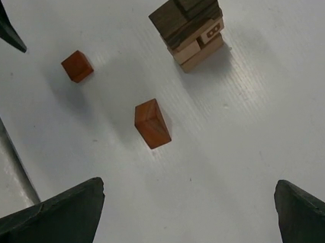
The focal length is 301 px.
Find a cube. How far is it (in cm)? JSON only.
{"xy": [77, 66], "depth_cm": 38.8}
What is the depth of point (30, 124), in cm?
41.2
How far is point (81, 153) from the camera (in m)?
0.397
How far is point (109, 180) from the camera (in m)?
0.389
